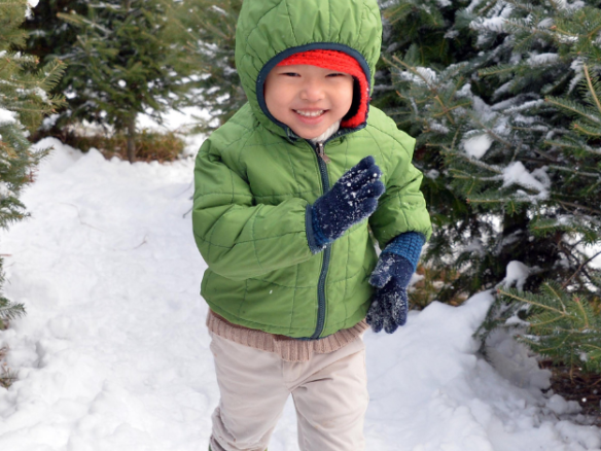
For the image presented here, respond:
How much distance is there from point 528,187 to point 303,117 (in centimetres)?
161

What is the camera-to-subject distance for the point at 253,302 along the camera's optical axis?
7.83 ft

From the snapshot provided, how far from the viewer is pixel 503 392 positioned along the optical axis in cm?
387

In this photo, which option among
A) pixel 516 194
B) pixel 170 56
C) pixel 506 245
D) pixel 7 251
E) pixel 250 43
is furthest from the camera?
pixel 170 56

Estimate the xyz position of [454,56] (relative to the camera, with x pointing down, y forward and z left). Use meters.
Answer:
(-0.90, 4.14, -0.81)

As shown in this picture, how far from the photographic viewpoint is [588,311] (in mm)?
3231

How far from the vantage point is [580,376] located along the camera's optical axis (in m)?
4.06

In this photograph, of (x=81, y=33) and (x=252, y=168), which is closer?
(x=252, y=168)

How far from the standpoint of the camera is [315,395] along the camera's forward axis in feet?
8.15

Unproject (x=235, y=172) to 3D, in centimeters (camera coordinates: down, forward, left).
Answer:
(-16, 230, 20)

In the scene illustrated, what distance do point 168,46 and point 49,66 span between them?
2968 millimetres

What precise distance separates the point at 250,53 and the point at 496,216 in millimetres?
2239

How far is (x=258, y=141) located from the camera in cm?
232

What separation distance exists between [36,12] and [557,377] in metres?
5.70

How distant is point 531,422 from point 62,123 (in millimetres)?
5070

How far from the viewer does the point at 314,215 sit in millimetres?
2094

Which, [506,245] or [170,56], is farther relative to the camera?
[170,56]

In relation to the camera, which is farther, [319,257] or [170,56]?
[170,56]

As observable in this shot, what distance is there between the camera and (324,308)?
238 cm

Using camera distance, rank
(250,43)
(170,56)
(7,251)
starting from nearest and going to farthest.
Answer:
1. (250,43)
2. (7,251)
3. (170,56)

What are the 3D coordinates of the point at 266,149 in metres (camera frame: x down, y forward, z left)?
(-0.23, 2.31, 0.11)

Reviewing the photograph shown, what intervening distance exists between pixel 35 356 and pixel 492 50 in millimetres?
2773

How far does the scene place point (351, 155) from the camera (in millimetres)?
2386
